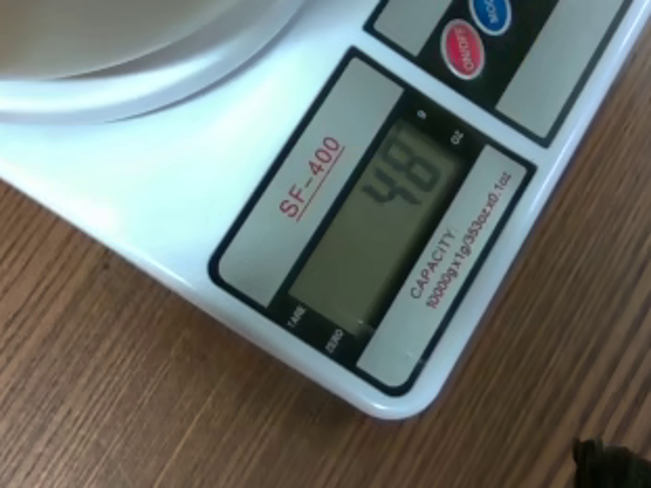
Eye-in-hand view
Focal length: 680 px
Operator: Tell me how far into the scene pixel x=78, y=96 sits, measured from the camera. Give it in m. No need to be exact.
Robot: 0.15m
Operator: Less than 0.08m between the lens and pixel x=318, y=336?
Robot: Nope
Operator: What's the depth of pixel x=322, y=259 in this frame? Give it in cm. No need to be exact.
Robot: 16cm
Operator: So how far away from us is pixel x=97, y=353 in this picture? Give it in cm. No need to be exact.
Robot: 17cm
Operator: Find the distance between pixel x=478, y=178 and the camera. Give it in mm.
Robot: 171mm
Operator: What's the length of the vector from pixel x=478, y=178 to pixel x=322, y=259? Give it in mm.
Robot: 45mm
